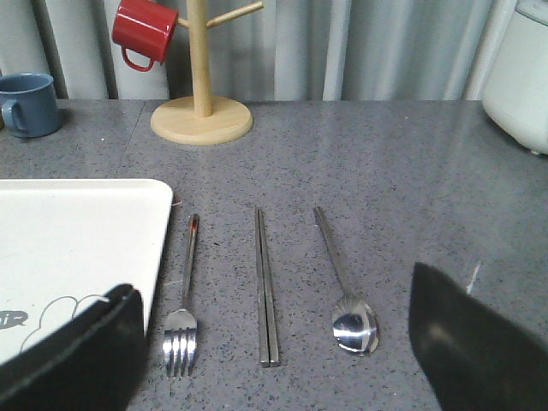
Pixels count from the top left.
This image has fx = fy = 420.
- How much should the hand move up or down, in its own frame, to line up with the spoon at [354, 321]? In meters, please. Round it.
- 0.14 m down
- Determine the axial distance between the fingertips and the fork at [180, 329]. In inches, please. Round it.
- Approximately 7 in
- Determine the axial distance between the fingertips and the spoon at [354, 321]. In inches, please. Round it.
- Approximately 7 in
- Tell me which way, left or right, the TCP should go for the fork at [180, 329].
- Left
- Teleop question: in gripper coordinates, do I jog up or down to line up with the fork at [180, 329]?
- Down
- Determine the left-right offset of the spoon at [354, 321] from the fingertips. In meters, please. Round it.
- 0.06 m to the right
